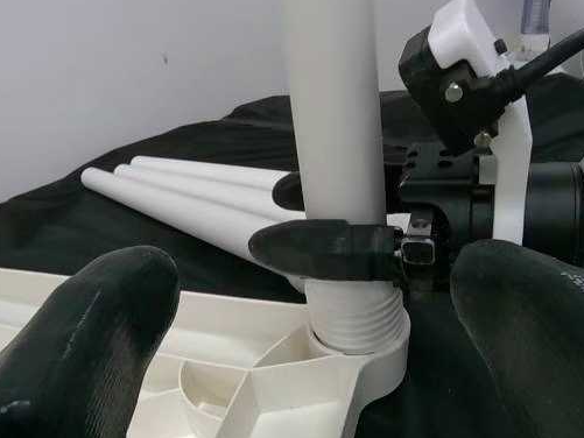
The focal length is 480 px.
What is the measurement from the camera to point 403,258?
0.631 ft

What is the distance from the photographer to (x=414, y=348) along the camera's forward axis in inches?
10.04

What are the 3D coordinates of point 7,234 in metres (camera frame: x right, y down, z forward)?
(-0.275, 0.015, 0.437)

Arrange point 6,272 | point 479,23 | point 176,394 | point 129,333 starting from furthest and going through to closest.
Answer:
point 6,272 > point 176,394 > point 479,23 > point 129,333

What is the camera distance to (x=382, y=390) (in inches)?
8.98

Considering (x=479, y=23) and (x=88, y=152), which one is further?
(x=88, y=152)

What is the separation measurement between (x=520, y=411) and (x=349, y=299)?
0.468ft

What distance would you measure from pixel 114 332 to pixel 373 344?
176 mm

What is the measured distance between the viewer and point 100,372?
6.4 centimetres

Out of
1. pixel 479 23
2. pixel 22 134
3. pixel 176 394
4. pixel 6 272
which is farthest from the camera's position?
pixel 22 134

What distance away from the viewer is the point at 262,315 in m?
0.258

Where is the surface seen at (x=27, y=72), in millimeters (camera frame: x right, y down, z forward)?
(-289, -160, 501)

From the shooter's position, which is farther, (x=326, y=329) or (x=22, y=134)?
(x=22, y=134)

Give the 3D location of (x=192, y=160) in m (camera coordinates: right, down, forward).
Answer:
(-0.117, -0.069, 0.548)

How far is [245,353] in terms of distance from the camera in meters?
0.260

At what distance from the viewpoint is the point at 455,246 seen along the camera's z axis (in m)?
0.195

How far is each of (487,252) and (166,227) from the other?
1.198ft

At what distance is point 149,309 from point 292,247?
0.463ft

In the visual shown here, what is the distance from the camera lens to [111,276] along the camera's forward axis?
7.7 cm

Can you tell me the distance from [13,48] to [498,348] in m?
0.559

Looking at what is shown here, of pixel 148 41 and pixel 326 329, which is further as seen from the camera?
pixel 148 41

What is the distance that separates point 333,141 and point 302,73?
0.031 m

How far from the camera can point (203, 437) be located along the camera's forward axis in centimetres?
20.8
